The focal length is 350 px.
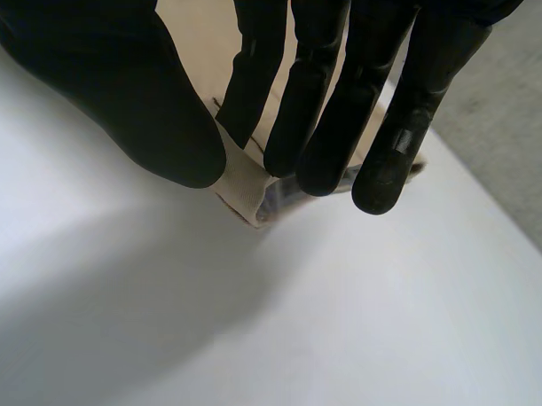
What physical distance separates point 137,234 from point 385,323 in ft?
0.63

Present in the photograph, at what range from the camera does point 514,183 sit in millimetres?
579

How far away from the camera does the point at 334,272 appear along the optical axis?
0.26 metres

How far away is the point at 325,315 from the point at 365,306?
0.04m

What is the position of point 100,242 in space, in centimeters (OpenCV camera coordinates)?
(-8.9, 2.1, 18.0)

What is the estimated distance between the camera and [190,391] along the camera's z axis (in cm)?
16.2

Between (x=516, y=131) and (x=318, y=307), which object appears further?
(x=516, y=131)

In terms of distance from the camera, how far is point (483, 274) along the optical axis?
41.2 cm

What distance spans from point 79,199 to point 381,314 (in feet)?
0.74

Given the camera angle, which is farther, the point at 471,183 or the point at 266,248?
the point at 471,183

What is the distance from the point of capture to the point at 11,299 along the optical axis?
151 mm

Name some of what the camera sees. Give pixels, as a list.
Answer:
- shorts [239, 184]

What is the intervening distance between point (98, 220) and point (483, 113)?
0.61 metres

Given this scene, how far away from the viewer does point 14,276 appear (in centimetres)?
15.6

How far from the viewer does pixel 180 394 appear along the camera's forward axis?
159 millimetres

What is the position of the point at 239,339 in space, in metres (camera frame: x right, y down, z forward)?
(-0.017, 0.074, 0.190)

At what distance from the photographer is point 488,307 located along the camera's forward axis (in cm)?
37.4

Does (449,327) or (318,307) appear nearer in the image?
(318,307)
